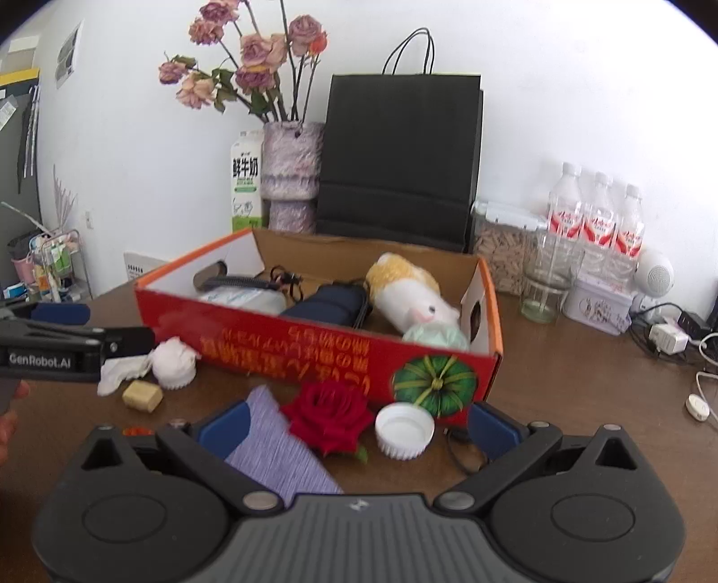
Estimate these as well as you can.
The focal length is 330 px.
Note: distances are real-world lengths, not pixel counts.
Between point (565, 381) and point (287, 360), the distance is 27.5 centimeters.
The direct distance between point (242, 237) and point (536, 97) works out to 53.6 centimeters.
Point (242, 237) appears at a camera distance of 43.9 centimeters.
